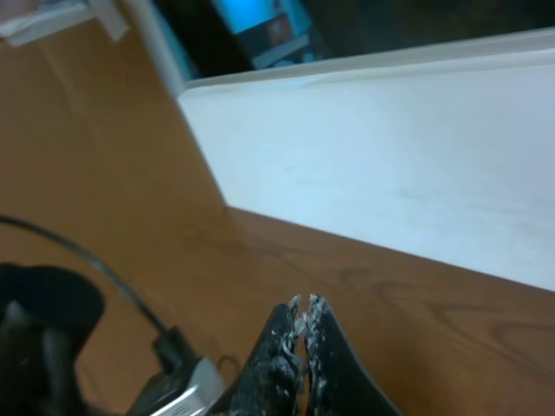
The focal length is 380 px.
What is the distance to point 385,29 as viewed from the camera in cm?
59.2

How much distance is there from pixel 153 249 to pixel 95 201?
0.659 ft

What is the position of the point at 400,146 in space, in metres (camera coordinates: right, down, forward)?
(0.203, -0.102, 0.607)

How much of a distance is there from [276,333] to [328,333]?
0.011 m

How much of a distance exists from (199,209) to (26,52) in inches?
21.76

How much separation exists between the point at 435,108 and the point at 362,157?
175 mm

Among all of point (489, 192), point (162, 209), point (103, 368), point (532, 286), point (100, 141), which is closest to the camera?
point (489, 192)

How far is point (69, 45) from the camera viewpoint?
0.849 meters

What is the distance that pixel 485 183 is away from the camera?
535mm

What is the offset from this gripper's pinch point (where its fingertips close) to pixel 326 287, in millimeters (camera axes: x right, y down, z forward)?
(93, 121, 640)

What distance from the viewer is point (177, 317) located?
81.9cm

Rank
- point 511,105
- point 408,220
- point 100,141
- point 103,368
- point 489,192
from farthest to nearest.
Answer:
point 100,141, point 103,368, point 408,220, point 489,192, point 511,105

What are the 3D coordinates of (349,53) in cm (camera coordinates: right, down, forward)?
(12.9, -27.4, 65.7)

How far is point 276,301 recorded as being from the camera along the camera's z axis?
753 mm

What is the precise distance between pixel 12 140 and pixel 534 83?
935mm

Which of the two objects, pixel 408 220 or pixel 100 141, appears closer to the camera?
pixel 408 220

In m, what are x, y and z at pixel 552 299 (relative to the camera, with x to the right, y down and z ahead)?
(0.414, 0.139, 0.544)

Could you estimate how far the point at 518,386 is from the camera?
18.31 inches

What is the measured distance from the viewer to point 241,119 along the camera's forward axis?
884mm

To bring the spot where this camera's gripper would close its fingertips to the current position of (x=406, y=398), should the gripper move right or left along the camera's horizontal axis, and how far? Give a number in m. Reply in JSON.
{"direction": "right", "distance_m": 0.173}

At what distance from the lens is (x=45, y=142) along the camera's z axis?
2.759 ft

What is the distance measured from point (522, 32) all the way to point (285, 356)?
0.531 meters

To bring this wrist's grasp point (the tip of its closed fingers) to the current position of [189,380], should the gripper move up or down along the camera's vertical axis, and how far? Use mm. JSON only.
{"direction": "down", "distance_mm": 76}

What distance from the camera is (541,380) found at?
461 millimetres

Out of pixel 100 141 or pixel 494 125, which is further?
pixel 100 141

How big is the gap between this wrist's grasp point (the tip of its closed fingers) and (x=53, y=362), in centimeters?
18.7

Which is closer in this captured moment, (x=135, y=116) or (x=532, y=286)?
(x=532, y=286)
